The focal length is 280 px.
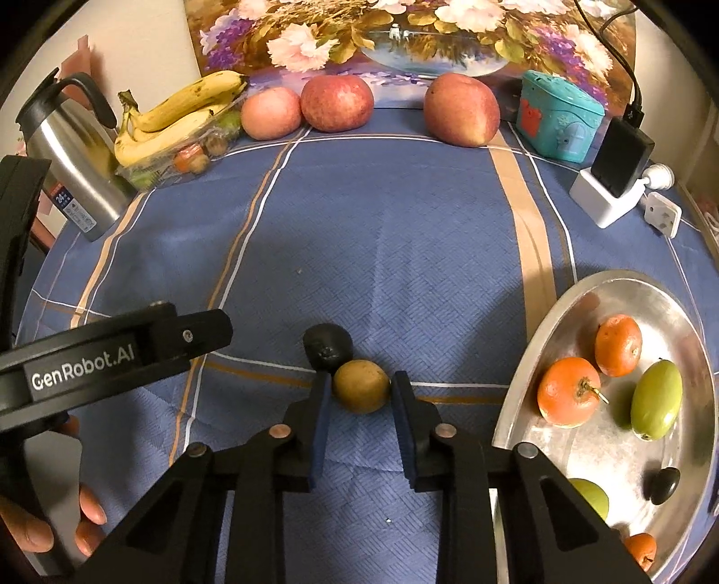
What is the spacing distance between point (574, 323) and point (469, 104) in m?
0.194

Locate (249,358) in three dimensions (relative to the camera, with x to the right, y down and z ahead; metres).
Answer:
(-0.064, 0.029, 0.151)

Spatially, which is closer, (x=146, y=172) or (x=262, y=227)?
(x=262, y=227)

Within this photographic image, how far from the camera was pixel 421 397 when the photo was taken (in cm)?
13.0

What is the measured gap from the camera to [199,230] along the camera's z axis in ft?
0.680

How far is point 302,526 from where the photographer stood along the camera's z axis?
4.22 inches

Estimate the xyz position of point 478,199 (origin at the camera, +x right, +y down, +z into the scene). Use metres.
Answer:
(0.090, -0.082, 0.180)

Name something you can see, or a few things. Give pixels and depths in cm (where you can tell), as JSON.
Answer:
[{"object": "green fruit", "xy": [656, 400]}, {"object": "small black fruit", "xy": [327, 346], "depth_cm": 13.0}, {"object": "dark fruit", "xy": [662, 485]}, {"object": "teal box", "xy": [557, 117], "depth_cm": 16.3}, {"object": "steel flask", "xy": [68, 157]}, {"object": "metal tray", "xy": [530, 360], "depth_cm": 10.2}]

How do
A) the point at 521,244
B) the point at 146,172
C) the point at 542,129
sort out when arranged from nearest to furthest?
the point at 521,244
the point at 542,129
the point at 146,172

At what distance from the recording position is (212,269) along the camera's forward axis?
0.185 metres

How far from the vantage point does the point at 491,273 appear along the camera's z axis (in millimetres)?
153

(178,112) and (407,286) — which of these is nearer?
(407,286)

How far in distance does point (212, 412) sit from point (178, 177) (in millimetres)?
295

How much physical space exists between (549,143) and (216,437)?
1.234 feet

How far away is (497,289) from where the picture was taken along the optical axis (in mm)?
149

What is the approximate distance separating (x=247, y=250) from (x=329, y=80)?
0.646 ft

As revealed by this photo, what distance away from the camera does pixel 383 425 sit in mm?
128

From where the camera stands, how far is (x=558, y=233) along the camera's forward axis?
15.6 centimetres
